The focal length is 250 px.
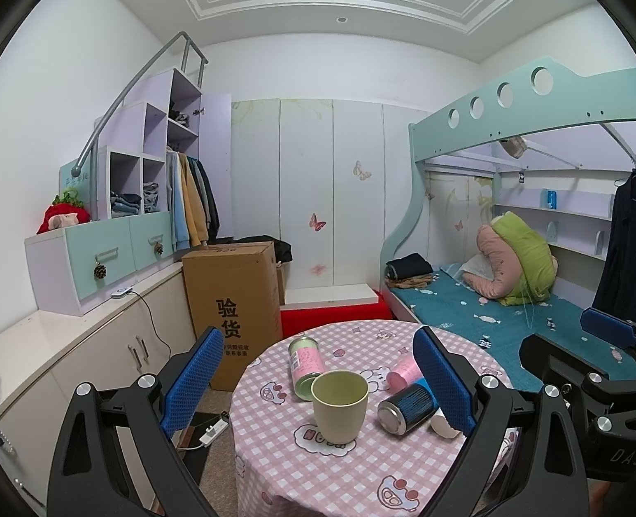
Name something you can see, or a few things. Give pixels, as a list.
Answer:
- pale green cup [339,405]
- round table [309,480]

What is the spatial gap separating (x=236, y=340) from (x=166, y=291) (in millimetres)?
451

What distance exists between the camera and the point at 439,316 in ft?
4.143

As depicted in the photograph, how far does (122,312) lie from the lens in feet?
2.155

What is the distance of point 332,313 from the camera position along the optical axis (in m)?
1.603

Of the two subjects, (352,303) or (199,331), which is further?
(352,303)

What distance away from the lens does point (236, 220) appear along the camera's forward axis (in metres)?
1.797

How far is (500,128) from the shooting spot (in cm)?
80.3

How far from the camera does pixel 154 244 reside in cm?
104.4

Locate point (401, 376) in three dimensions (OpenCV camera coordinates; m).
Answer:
(0.145, 0.206, 0.392)

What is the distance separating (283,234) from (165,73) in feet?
4.713

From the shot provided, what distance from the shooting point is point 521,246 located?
4.105 ft

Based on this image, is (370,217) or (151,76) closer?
(151,76)

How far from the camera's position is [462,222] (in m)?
1.932

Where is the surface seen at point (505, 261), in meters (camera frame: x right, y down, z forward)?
(1.195, 0.021, 1.293)

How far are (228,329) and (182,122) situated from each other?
4.511ft

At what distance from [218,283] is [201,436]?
795 mm

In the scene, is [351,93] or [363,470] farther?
[351,93]
